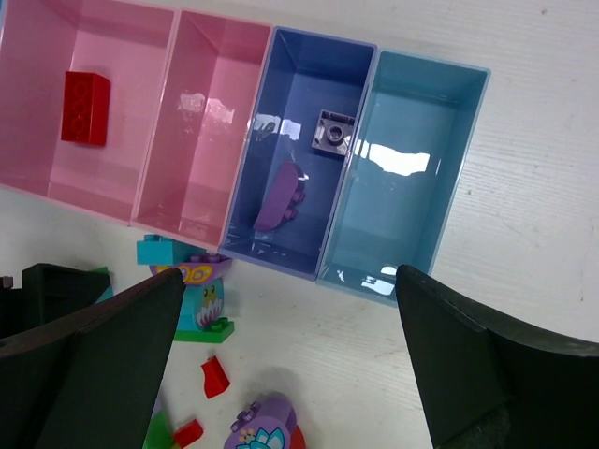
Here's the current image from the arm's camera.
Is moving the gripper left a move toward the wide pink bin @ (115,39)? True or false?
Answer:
true
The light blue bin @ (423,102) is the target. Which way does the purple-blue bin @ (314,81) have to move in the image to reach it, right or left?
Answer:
right
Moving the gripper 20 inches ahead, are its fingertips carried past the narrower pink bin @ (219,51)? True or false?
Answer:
true
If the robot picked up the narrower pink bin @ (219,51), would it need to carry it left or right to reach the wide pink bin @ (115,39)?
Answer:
left
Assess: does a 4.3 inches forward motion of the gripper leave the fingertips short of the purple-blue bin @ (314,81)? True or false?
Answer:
true
